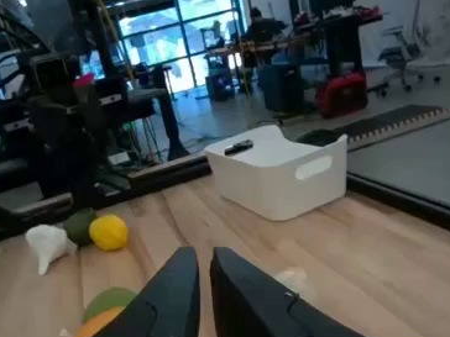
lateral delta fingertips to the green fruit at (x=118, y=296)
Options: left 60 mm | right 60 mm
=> left 60 mm
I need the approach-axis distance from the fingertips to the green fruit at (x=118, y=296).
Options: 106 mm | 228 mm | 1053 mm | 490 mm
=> 228 mm
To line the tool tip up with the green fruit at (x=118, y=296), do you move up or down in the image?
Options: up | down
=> down
